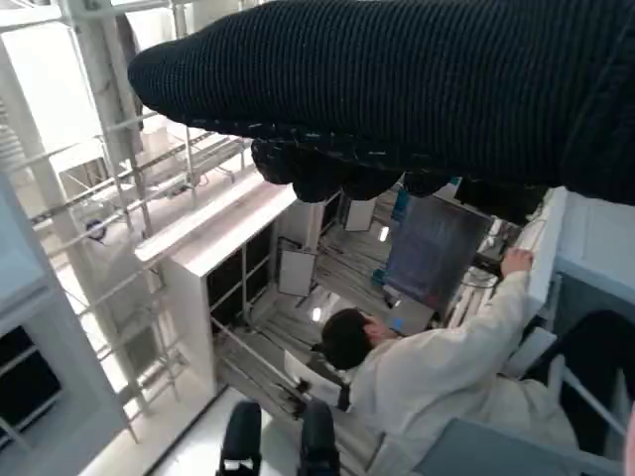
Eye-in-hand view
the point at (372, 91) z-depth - 64mm
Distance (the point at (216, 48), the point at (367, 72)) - 30mm
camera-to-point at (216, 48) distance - 74mm
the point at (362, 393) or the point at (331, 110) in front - the point at (331, 110)
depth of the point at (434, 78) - 60mm
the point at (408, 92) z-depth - 62mm
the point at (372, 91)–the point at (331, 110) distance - 8mm
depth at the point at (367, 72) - 64mm
